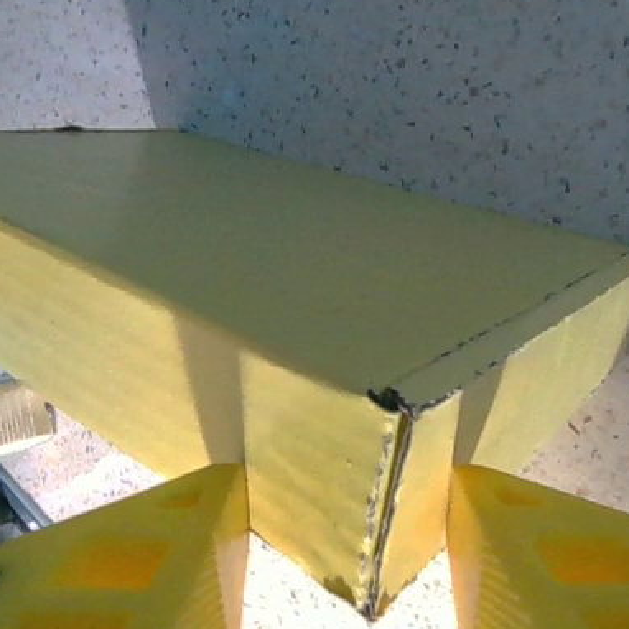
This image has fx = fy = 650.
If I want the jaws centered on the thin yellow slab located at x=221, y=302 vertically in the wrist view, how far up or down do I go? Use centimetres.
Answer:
Up 2.0 cm.
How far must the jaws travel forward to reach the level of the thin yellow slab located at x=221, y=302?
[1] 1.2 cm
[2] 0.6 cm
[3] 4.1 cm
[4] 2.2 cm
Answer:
[4] 2.2 cm
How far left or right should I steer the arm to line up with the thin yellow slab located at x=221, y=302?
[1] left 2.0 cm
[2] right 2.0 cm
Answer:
[1] left 2.0 cm
